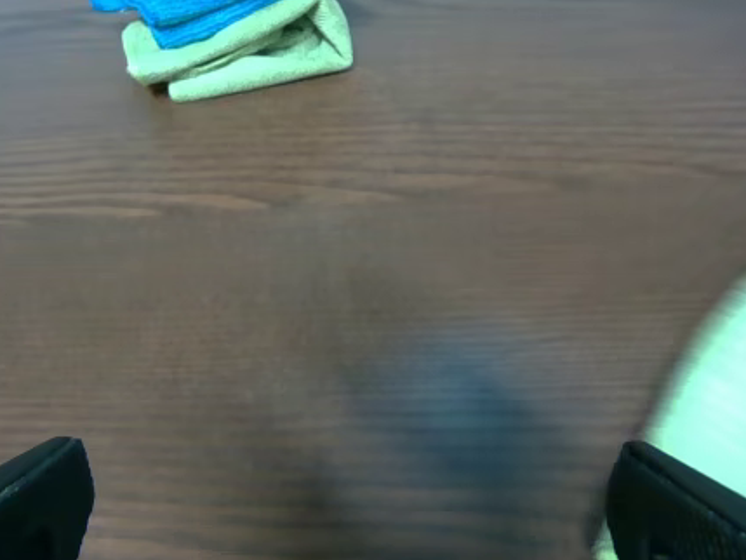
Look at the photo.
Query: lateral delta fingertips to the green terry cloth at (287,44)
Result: Close to 38 mm left.
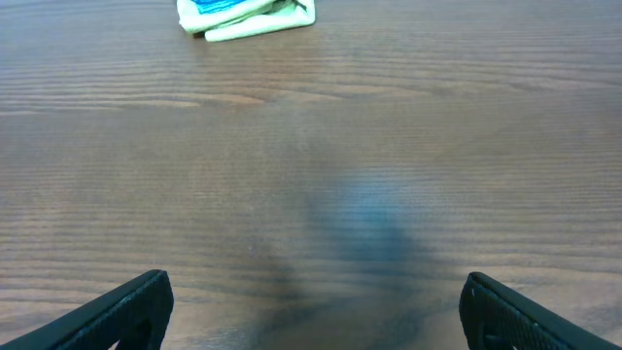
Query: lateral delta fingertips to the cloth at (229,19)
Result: Close to 94 mm left.
